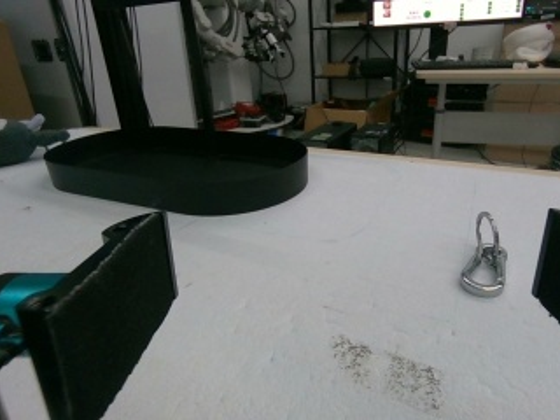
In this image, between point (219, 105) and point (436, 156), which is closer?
point (436, 156)

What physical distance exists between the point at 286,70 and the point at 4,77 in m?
2.116

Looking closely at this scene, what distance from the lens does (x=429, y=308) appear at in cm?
19.8

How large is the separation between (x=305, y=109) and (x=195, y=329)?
298.9cm

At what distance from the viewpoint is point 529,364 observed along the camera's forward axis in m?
0.158

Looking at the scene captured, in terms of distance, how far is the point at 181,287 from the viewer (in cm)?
23.4

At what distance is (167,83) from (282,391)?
2.572 m

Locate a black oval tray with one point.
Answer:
[177, 165]

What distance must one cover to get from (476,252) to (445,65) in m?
1.388

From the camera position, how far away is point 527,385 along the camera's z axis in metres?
0.149

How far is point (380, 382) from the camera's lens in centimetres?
15.9

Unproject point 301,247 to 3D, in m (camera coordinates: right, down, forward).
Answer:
(0.016, 0.026, 0.267)

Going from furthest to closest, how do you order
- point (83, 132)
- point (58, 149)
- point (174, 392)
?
point (83, 132)
point (58, 149)
point (174, 392)

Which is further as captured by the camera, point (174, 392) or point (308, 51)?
point (308, 51)

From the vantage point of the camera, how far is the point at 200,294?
0.744 ft

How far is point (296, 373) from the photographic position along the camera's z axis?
0.168 metres

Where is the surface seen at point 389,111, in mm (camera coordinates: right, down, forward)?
(792, -714, 2682)

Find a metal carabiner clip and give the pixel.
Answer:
(485, 258)

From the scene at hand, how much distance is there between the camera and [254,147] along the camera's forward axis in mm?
450
